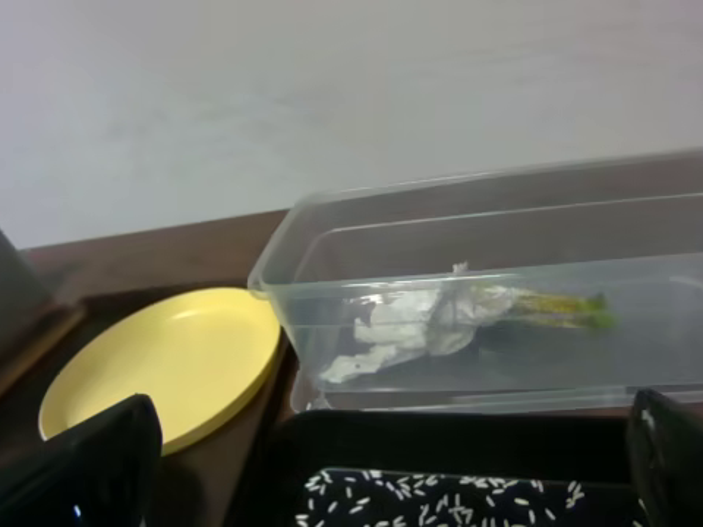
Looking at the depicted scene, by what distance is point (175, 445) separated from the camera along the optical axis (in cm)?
32.2

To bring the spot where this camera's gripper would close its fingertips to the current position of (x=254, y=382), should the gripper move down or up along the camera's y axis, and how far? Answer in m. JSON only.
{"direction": "down", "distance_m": 0.051}

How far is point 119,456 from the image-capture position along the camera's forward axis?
88 mm

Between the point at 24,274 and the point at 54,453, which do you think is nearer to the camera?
the point at 54,453

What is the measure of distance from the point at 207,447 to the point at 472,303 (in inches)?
7.86

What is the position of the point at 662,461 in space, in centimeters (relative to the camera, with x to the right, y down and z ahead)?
(5.4, 3.4, 7.8)

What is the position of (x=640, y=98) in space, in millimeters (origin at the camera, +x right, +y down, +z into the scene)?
(324, -185, 506)

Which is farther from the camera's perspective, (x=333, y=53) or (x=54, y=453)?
(x=333, y=53)

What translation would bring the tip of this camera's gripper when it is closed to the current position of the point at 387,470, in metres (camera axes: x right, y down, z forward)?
(0.015, 0.085, 0.179)

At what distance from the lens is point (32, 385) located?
1.412ft

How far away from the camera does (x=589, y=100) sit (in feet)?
1.694

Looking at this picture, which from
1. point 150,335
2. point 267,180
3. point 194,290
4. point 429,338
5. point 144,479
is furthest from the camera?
point 267,180

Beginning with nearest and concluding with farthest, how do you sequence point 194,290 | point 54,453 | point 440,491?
point 54,453 < point 440,491 < point 194,290

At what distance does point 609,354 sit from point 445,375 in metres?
0.099

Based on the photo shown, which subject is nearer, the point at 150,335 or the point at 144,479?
the point at 144,479

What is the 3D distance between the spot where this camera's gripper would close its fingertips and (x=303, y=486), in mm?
206

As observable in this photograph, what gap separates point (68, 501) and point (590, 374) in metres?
0.280

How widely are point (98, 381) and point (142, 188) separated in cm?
34.0

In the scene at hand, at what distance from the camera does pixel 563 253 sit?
359mm

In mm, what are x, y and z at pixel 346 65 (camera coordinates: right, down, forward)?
(-5, -227, 542)

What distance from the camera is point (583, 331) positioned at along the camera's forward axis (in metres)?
0.266

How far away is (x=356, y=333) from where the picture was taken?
0.985 ft

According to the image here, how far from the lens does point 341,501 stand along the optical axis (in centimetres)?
26.4

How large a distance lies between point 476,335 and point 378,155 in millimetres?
359

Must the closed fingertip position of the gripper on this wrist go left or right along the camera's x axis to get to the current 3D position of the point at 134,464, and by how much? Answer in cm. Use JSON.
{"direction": "left", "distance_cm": 4.7}

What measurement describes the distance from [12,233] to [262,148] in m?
0.432

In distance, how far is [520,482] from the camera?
24.9 cm
